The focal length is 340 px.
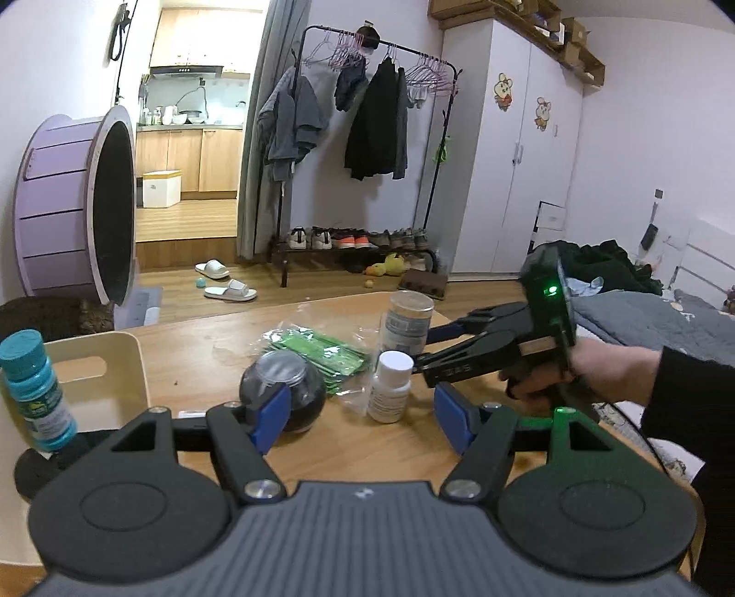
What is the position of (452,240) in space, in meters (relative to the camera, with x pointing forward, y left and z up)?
(2.130, -0.568, 0.439)

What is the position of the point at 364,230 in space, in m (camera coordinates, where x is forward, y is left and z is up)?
(2.075, -0.001, 0.484)

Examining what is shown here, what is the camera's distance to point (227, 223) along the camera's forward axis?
2246 mm

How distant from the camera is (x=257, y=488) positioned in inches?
2.30

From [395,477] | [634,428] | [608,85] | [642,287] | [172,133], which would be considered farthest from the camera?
[172,133]

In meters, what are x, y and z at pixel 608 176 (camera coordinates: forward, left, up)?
(2.045, -1.930, 1.046)

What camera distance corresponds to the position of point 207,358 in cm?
33.6

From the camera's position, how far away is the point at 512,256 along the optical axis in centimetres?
237.3

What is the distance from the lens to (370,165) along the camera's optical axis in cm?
181.5

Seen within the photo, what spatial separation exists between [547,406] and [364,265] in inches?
75.94

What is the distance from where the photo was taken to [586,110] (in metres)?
2.05

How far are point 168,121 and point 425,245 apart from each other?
2794 millimetres

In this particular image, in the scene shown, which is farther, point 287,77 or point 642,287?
point 287,77

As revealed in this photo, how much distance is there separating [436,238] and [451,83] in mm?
1079

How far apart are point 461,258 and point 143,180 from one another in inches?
107.82

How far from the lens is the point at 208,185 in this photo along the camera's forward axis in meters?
2.99

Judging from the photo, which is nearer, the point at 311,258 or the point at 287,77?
the point at 287,77

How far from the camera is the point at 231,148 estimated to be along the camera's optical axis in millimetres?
2927

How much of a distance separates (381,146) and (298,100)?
1.633 feet

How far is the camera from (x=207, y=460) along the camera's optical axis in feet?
0.73

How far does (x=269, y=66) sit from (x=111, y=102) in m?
1.19

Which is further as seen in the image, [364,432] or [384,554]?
[364,432]

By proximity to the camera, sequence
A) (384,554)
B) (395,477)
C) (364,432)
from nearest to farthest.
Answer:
1. (384,554)
2. (395,477)
3. (364,432)
